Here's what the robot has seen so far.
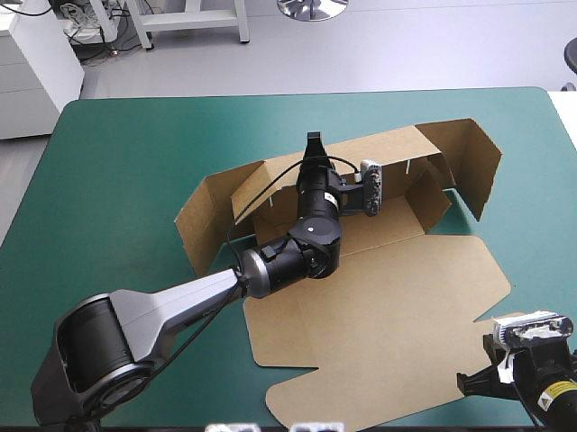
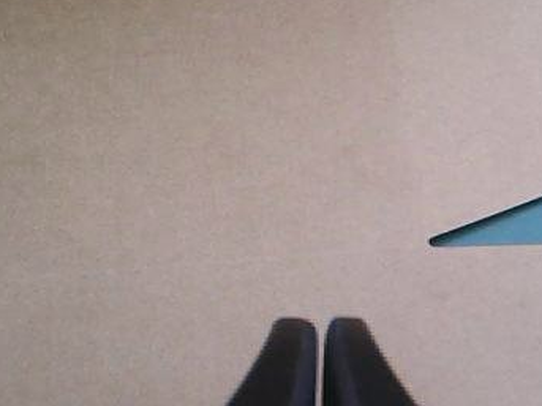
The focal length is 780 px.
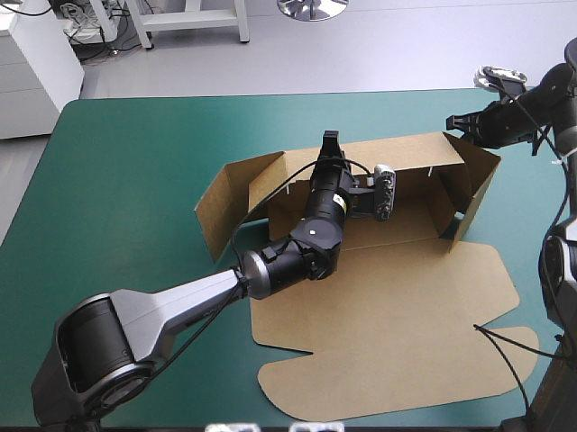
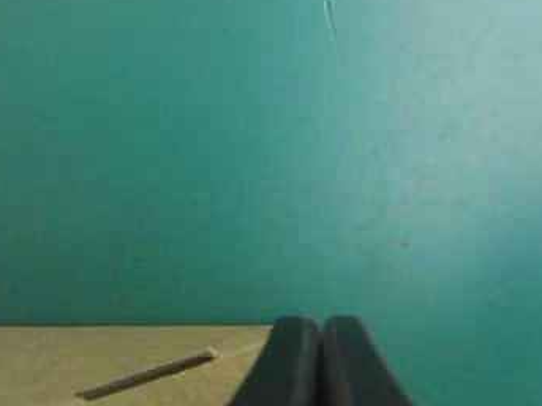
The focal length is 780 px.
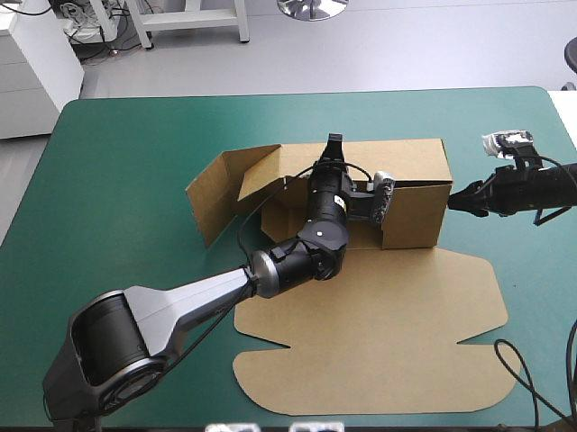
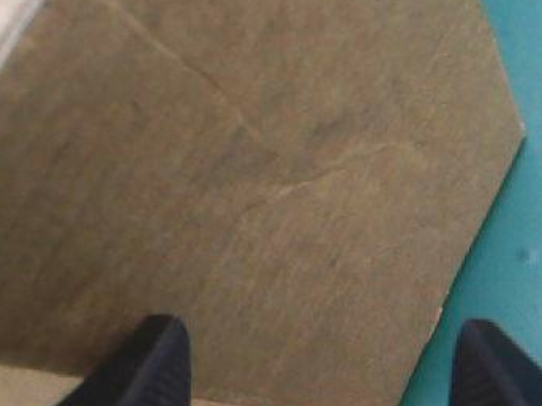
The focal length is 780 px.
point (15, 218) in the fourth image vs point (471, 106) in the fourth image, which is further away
point (15, 218) in the fourth image

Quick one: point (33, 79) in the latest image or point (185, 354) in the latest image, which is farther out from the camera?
point (185, 354) in the latest image

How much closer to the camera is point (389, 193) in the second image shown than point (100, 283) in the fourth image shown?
5 centimeters

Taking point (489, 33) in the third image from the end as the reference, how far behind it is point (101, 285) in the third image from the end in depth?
5 centimeters

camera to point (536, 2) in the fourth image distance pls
25 centimeters

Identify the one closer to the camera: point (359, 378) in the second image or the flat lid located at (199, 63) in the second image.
point (359, 378) in the second image

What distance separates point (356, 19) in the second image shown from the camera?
27 centimeters

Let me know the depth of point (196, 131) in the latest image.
11 centimeters

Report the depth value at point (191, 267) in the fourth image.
29 centimeters

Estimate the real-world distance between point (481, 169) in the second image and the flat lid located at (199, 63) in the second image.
10 centimeters

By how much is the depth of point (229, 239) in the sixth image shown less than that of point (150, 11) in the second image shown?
15 centimeters

